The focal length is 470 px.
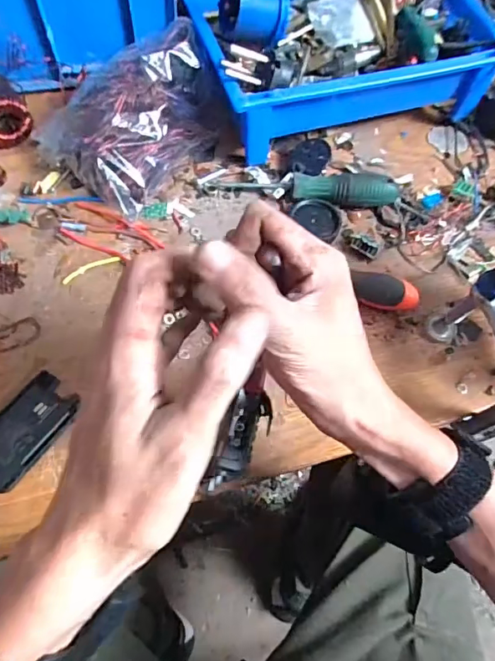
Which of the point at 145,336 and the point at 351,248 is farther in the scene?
the point at 351,248

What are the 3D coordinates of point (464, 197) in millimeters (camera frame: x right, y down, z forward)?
(233, -142, 506)

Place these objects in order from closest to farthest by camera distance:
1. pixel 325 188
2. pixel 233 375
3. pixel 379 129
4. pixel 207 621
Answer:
1. pixel 233 375
2. pixel 325 188
3. pixel 379 129
4. pixel 207 621

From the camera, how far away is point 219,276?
19.8 centimetres

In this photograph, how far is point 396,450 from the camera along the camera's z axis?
0.24m

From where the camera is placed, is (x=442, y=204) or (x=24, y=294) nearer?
(x=24, y=294)

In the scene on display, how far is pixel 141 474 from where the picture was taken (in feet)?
0.62

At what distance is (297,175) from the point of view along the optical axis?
48.8cm

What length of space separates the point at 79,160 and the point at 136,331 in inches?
13.11

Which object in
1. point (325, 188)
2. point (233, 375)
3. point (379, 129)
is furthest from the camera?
point (379, 129)

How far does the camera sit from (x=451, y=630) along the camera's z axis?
0.46 m

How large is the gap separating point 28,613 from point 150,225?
368mm

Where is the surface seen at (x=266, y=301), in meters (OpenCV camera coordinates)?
(0.008, -0.012, 0.199)

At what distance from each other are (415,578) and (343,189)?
40.2 cm

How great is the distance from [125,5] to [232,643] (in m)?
1.03

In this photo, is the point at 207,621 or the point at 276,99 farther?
the point at 207,621

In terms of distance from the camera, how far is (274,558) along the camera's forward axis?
3.173ft

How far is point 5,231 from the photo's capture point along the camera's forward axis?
472mm

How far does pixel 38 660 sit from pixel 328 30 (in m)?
0.60

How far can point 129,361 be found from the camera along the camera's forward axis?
197mm

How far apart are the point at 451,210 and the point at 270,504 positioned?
762 mm

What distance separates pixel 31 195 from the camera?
489 millimetres

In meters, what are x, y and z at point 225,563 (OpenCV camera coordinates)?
(-0.045, 0.477, 0.965)
